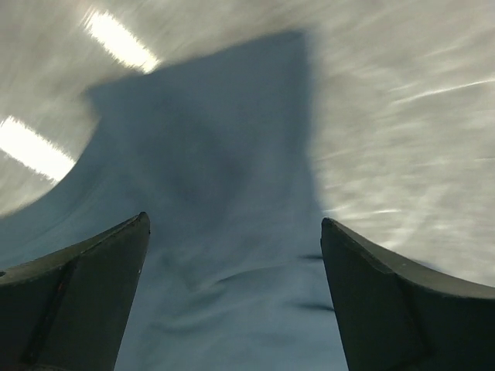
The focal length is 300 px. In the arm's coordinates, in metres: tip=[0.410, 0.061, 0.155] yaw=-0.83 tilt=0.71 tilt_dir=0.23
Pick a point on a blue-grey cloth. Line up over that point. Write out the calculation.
Blue-grey cloth: at (198, 146)
Going straight down, the gripper lands at: (180, 167)
Gap right in the image: about 0.017 m
Gap up in the image: about 0.018 m
Image right, in the arm's axes = (cos(yaw), sin(yaw)) = (cos(-0.83), sin(-0.83)) = (0.675, -0.738)
Image up, in the arm's axes = (-sin(yaw), cos(yaw)) = (0.738, 0.675)
Move = gap right * image right + gap up * image up = 0.017 * (0.675, -0.738) + 0.018 * (0.738, 0.675) = (0.025, 0.000) m
Target = tip + move = (0.410, 0.061) + (0.025, 0.000) = (0.435, 0.061) m
Length of the move = sqrt(0.025^2 + 0.000^2) = 0.025 m
Lined up before the move (within 0.02 m)? 0.025 >= 0.02, so no
